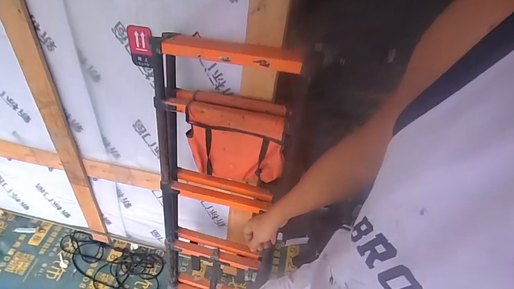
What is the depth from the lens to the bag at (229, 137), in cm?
92.5
